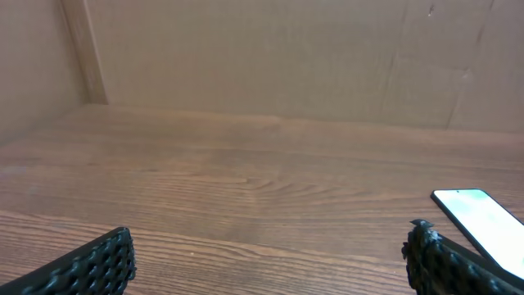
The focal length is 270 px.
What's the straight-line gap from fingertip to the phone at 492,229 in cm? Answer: 35.7 centimetres
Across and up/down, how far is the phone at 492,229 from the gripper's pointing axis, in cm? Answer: right: 27.5 centimetres, down: 15.3 centimetres
